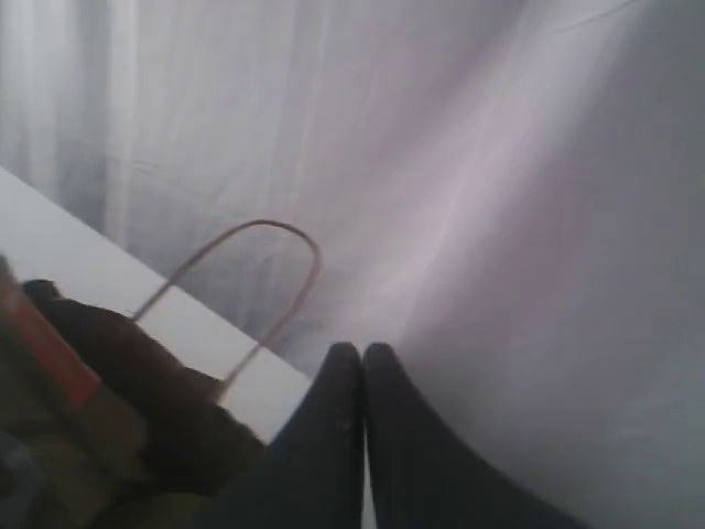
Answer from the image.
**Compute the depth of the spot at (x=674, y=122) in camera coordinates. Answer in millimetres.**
462 millimetres

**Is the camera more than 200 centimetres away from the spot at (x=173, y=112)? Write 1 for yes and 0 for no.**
0

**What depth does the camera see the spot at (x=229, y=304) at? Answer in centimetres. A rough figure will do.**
89 centimetres

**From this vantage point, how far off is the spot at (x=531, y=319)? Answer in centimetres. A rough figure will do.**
58 centimetres

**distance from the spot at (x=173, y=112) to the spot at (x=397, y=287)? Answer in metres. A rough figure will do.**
0.42 metres

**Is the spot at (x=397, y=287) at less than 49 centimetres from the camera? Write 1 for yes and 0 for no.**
0

